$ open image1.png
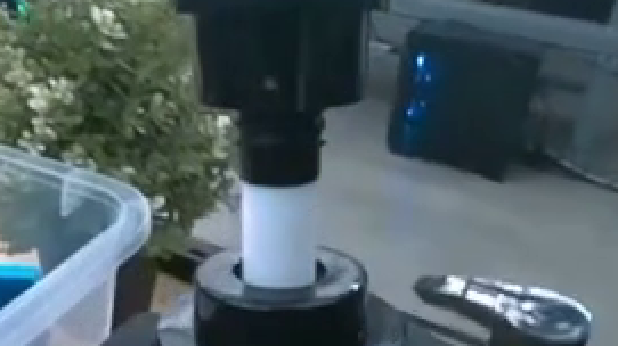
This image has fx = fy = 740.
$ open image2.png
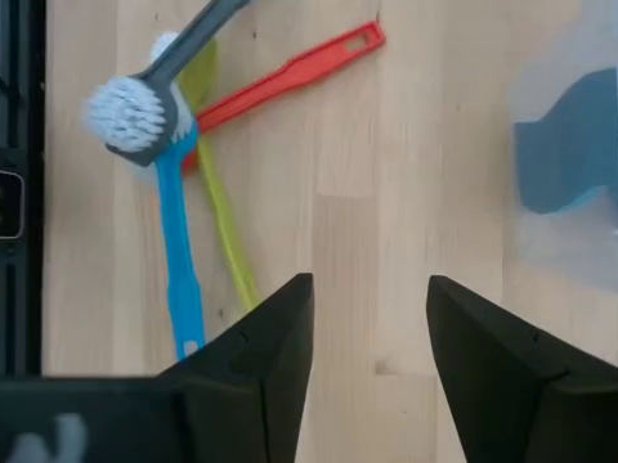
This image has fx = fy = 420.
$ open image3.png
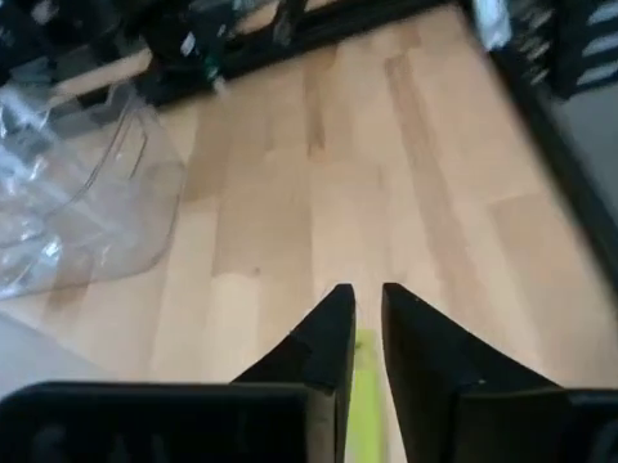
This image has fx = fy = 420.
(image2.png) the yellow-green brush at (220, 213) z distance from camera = 0.29 m
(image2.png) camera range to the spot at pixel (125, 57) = 0.30 m
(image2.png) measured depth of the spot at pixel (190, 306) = 0.28 m
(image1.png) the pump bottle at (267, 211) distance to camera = 0.09 m
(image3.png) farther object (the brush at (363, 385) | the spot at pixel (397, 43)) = the spot at pixel (397, 43)
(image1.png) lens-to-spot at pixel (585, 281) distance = 2.28 m
